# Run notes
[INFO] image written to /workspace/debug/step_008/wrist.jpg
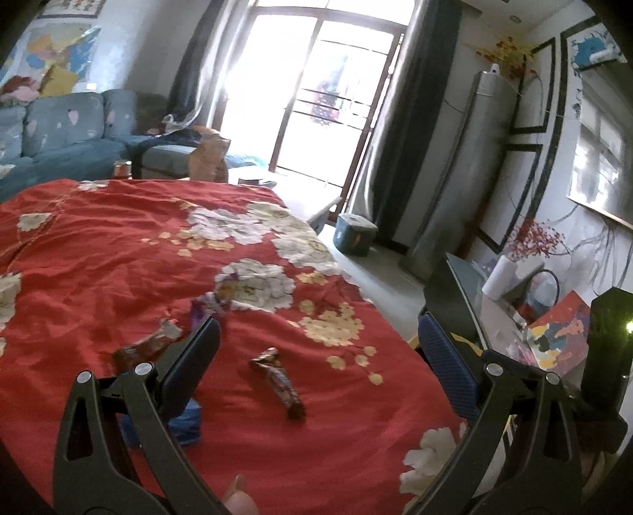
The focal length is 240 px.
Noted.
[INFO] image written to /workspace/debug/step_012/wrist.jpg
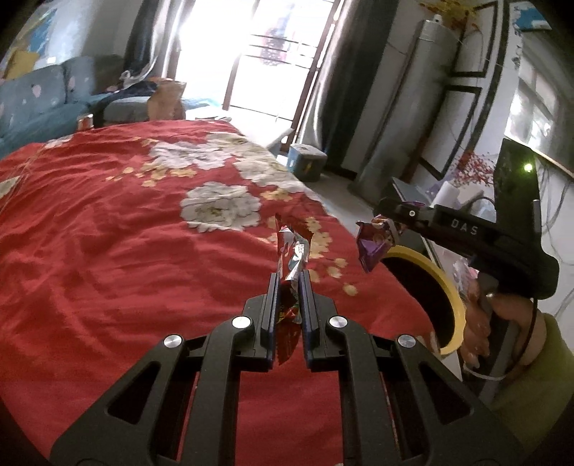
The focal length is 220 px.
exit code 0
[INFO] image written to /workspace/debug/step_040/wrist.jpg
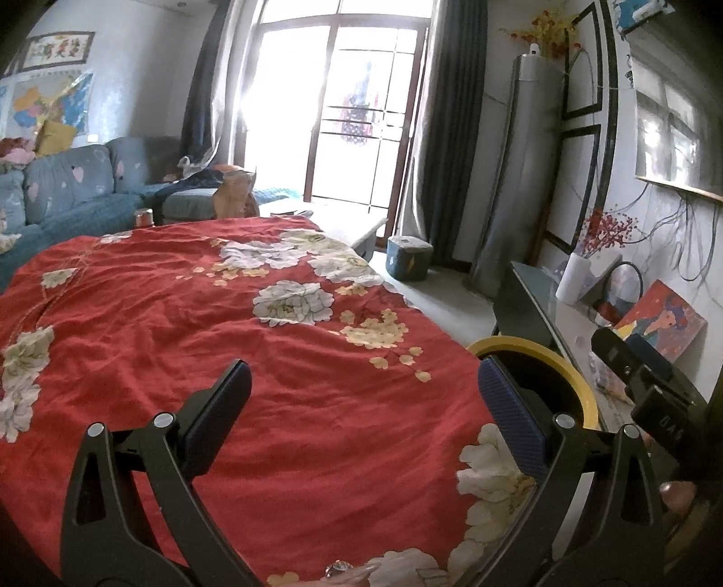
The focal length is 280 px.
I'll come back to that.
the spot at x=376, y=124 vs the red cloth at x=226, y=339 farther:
the spot at x=376, y=124
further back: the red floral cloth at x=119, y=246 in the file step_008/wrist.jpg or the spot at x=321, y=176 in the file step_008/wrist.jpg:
the spot at x=321, y=176 in the file step_008/wrist.jpg
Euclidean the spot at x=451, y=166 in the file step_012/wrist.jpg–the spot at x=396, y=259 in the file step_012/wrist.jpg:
1.23 meters
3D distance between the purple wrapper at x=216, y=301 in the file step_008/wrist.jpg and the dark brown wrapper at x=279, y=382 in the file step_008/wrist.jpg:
0.10 meters
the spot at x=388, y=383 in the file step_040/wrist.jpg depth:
0.26 meters
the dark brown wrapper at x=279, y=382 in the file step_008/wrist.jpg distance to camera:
0.19 meters
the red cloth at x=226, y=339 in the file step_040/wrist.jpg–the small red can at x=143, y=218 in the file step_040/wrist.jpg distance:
0.67 meters
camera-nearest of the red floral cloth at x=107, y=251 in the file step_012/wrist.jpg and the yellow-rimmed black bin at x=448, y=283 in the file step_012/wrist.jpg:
the red floral cloth
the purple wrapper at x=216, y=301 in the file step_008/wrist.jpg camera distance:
0.23 meters
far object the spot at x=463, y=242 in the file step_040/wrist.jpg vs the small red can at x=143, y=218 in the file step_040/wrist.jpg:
the spot at x=463, y=242 in the file step_040/wrist.jpg
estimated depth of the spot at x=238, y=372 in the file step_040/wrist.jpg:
0.09 meters
